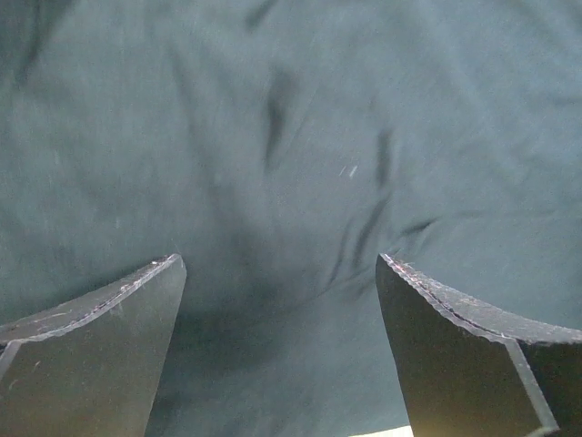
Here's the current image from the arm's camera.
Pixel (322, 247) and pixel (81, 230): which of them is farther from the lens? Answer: pixel (322, 247)
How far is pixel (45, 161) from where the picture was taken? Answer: 0.144 meters
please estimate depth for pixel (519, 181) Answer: 0.246 meters
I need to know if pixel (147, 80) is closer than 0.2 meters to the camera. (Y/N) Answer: Y
